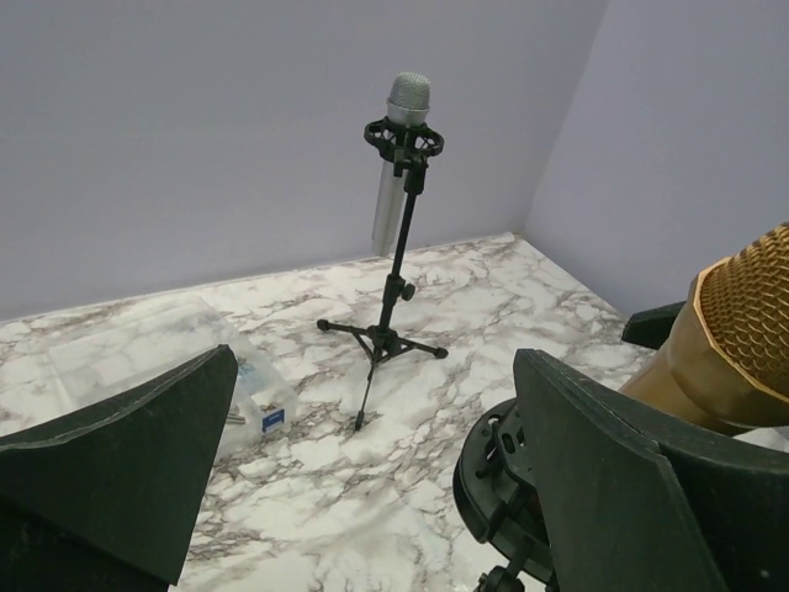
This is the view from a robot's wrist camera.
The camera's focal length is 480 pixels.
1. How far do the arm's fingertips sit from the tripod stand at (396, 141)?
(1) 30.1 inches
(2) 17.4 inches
(2) 17.4 inches
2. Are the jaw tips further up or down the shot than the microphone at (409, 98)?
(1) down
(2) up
(1) down
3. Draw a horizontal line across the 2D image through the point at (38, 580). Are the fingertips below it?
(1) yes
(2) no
(2) no
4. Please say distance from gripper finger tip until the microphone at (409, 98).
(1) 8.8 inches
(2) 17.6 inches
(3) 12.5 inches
(2) 17.6 inches
